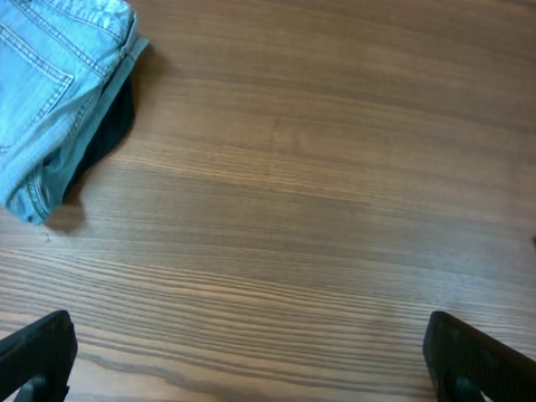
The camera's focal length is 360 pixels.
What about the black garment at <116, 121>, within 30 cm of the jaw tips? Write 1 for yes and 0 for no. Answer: 0
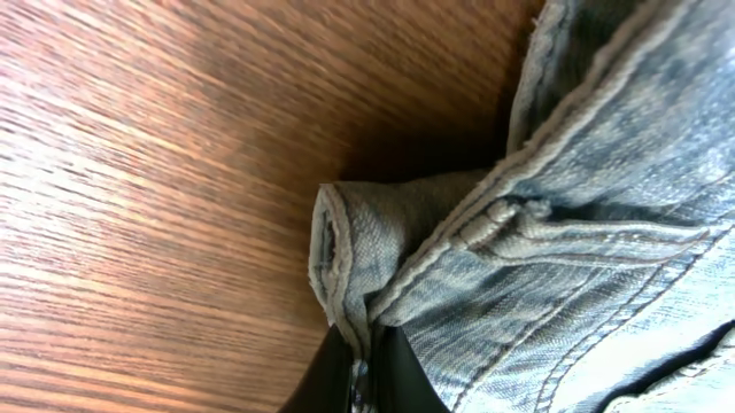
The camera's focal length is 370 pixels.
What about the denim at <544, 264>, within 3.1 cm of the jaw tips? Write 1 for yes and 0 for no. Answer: 0
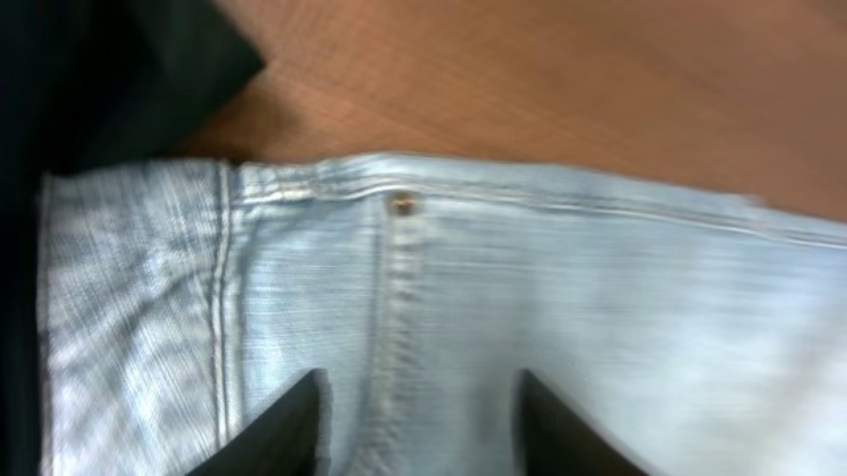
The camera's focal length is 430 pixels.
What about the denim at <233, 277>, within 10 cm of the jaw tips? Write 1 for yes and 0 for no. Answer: 1
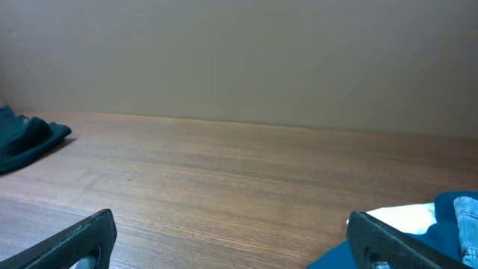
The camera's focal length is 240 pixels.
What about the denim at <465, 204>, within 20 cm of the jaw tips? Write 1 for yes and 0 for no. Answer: 0
